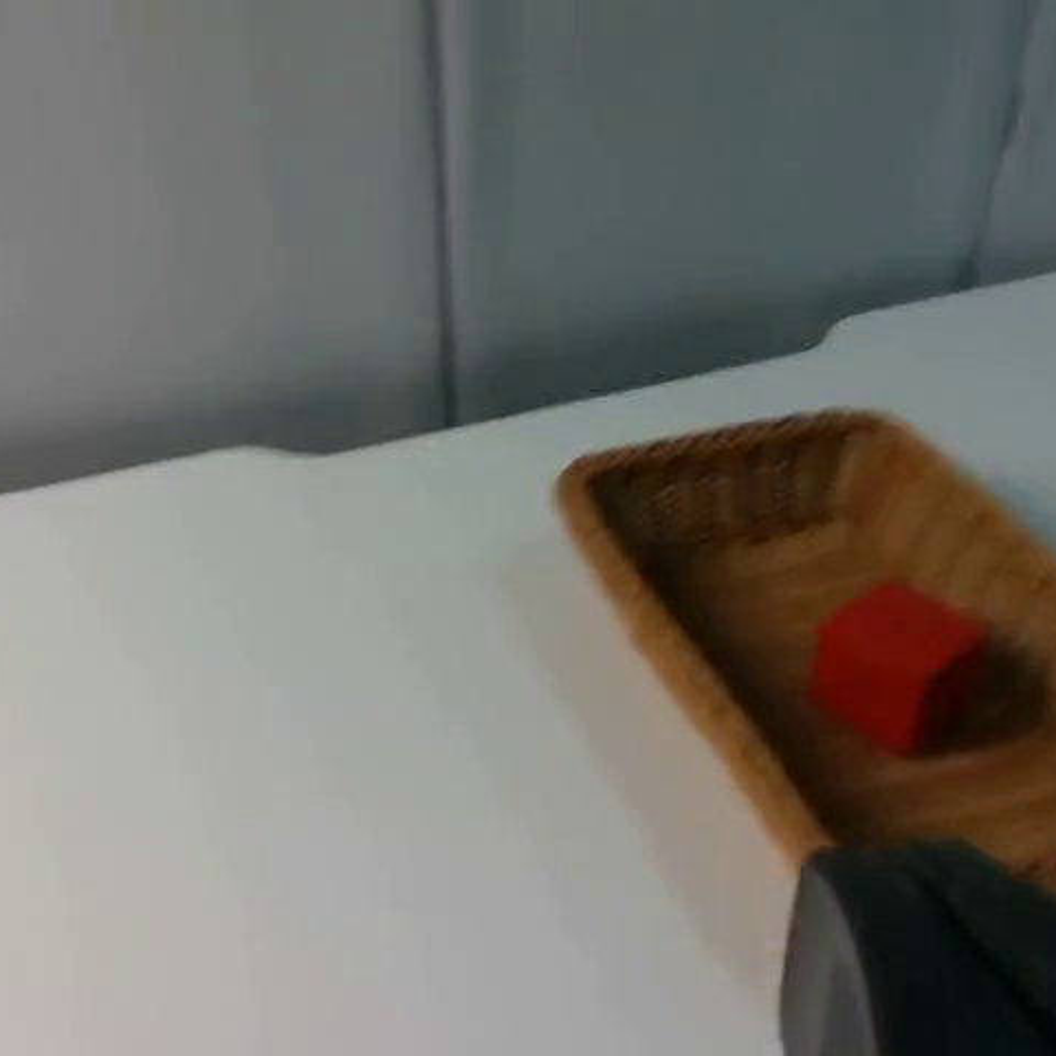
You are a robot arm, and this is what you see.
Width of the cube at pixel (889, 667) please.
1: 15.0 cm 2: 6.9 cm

2: 6.9 cm

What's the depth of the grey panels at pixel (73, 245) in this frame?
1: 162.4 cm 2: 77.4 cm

2: 77.4 cm

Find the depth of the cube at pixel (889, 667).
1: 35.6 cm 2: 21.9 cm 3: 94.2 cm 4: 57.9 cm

4: 57.9 cm

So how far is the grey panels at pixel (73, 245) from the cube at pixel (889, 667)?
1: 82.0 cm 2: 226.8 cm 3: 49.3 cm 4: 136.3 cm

3: 49.3 cm

